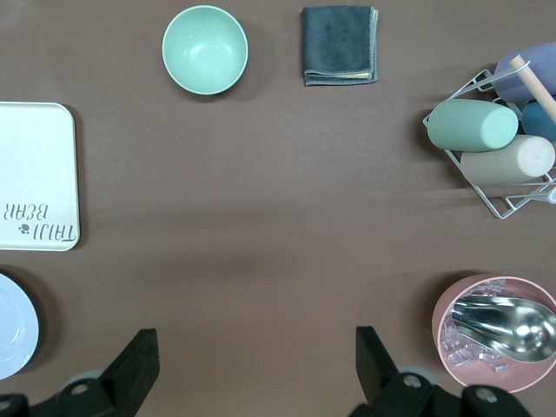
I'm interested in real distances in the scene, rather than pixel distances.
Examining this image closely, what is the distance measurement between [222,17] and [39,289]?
23.39 inches

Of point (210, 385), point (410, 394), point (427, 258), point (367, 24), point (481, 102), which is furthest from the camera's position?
point (210, 385)

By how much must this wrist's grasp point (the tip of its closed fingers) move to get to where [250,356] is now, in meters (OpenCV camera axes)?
(-0.045, 0.218, 0.471)

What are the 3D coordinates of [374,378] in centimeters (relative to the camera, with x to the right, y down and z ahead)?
(3.4, 6.0, 12.0)

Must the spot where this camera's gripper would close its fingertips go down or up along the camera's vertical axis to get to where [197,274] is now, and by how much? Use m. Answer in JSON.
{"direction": "down", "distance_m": 0.060}

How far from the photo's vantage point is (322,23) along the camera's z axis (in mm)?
549

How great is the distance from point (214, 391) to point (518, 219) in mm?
646

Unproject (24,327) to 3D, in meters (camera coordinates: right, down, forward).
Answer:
(-0.470, 0.217, 0.613)

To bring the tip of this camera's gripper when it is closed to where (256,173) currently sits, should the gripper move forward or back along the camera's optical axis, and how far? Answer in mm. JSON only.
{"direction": "forward", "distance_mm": 431}

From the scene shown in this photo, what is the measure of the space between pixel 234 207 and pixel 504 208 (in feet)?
1.56

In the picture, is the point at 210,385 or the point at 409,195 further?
the point at 210,385

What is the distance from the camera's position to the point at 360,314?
0.62 m

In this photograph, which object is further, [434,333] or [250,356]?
[250,356]

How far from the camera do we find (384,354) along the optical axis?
0.12m

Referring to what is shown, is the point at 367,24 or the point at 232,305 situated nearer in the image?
the point at 367,24

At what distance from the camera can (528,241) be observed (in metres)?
0.59

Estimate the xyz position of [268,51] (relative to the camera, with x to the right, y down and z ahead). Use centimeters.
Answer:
(-1.9, -27.0, 57.0)

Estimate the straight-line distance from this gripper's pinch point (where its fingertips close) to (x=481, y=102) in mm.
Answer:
455

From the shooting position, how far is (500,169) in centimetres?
45.7

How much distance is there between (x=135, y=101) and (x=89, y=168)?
0.15 m

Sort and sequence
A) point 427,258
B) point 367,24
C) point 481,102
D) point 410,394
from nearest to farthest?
point 410,394 → point 481,102 → point 367,24 → point 427,258

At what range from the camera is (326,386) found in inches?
25.11

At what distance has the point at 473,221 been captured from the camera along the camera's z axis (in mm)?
593

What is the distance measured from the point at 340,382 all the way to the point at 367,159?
1.383ft

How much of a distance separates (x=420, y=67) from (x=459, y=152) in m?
0.16

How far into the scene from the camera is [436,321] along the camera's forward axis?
55.2 centimetres

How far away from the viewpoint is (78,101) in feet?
1.93
